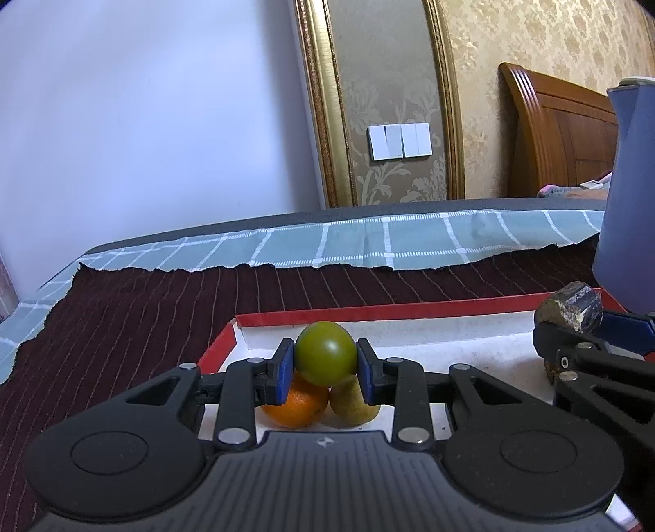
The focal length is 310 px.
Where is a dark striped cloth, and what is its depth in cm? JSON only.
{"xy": [121, 327], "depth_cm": 29.2}
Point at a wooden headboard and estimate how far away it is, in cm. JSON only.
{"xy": [567, 130], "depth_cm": 72.8}
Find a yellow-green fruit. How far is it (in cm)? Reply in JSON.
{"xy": [346, 401], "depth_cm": 16.2}
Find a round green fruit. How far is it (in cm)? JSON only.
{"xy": [324, 351], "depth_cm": 13.5}
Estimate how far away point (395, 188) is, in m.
0.779
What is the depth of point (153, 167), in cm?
73.3
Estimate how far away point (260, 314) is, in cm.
22.7
